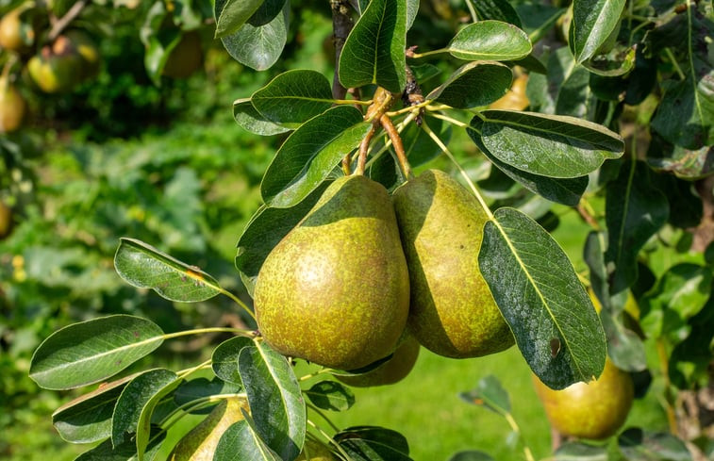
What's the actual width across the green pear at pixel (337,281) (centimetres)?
7.1

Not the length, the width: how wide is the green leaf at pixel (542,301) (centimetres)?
4.0

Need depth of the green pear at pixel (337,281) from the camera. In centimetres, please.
57.6

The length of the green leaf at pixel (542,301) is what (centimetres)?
9.1

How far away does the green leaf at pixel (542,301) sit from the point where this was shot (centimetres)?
59.0

